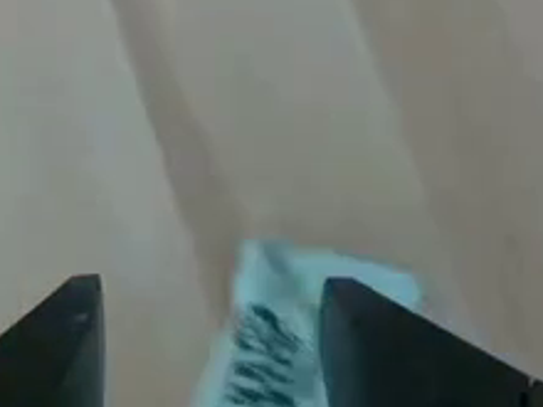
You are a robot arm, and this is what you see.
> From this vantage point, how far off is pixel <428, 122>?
16 centimetres
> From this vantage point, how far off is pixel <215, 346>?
15 centimetres
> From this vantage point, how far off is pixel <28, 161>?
14 centimetres
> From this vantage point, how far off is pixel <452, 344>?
9 centimetres
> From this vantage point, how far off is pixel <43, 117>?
15 centimetres
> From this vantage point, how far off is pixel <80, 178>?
15 centimetres
